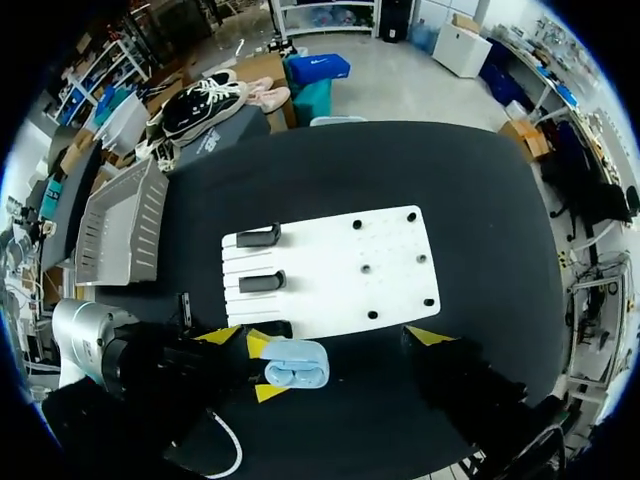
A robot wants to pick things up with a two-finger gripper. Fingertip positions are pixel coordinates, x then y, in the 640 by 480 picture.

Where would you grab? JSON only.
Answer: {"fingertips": [[264, 268], [268, 299]]}

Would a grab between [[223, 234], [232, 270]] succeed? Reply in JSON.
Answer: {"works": false, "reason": "misses"}

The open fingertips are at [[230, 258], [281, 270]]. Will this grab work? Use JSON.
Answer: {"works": false, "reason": "misses"}

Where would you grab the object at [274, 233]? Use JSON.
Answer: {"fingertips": [[261, 226], [264, 255]]}

